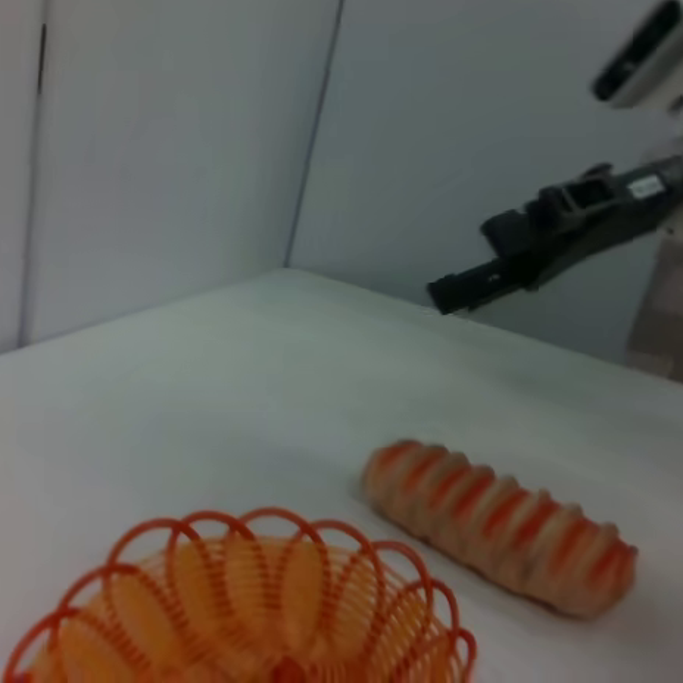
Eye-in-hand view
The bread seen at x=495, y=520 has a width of 5 centimetres.
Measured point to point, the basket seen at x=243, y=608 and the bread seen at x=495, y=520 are 14 centimetres apart.
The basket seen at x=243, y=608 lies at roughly 37 centimetres from the camera.
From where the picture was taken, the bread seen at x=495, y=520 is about 44 centimetres away.
